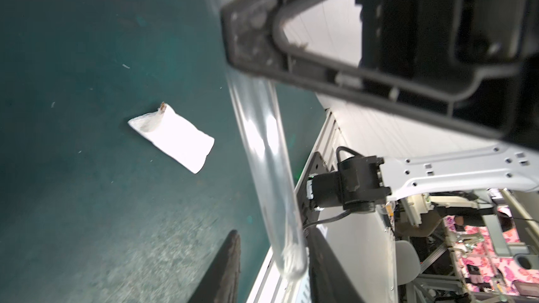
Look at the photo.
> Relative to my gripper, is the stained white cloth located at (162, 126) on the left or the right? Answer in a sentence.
The lateral correction needed for the stained white cloth located at (162, 126) is to the left.
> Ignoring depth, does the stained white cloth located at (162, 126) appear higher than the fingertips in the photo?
Yes.
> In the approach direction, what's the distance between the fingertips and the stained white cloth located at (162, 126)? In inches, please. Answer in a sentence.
In the gripper's forward direction, the gap from the tips to the stained white cloth located at (162, 126) measures 5.5 in.
